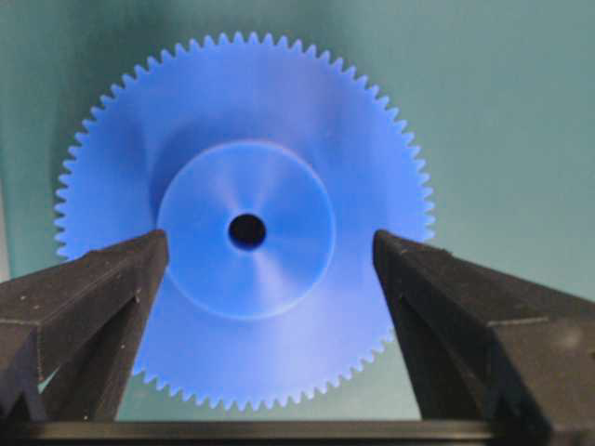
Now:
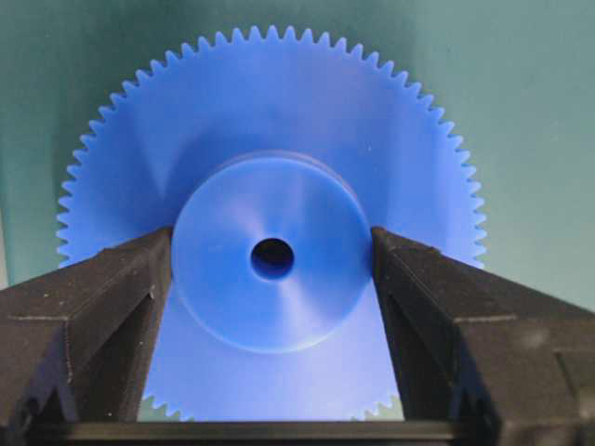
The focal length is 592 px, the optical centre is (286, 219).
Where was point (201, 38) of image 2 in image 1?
[177, 45]
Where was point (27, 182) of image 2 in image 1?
[26, 177]
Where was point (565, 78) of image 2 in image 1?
[493, 68]
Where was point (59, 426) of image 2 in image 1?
on the gripper
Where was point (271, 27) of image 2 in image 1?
[237, 33]
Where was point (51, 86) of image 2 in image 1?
[47, 93]
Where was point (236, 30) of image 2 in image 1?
[207, 37]
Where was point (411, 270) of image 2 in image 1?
on the gripper
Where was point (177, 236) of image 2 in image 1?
[159, 209]
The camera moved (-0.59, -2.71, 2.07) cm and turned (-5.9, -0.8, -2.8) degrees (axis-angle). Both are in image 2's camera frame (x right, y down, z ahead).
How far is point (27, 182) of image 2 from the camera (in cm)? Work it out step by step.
Same point in image 1: (26, 177)
Lens distortion: small
With the camera's turn undone = (26, 177) rotated by (5.9, 0.8, 2.8) degrees = (36, 103)
Parallax in y = 103 − 182 = -79 px
Pixels from centre = 103 − 219 = -116 px
Depth = (focal length × move down − pixels from centre × move ahead) / parallax = (592 × (-2.71) − (-116) × 2.07) / (-79) = (-1604.32 − (-240.12)) / (-79) = -1364.2 / (-79) = 17.3 cm
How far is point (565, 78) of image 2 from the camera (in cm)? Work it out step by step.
Same point in image 1: (493, 68)
Lens distortion: small
With the camera's turn undone = (493, 68) rotated by (5.9, 0.8, 2.8) degrees = (518, 11)
Parallax in y = 11 − 78 = -67 px
Pixels from centre = 11 − 219 = -208 px
Depth = (focal length × move down − pixels from centre × move ahead) / parallax = (592 × (-2.71) − (-208) × 2.07) / (-67) = (-1604.32 − (-430.56)) / (-67) = -1173.76 / (-67) = 17.5 cm
